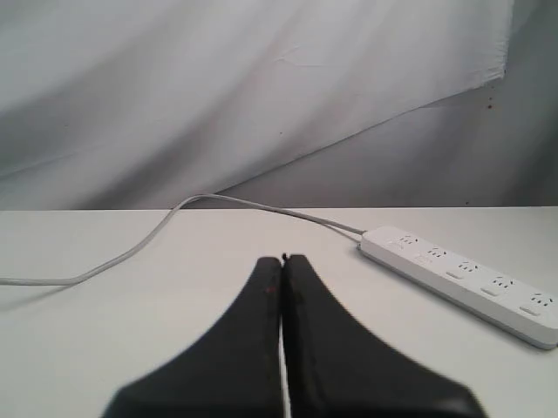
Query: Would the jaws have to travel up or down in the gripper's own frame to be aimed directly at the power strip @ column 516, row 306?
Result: Down
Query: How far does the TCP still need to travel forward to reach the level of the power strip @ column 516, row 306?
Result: 11.1 in
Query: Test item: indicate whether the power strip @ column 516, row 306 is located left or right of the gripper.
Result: Right
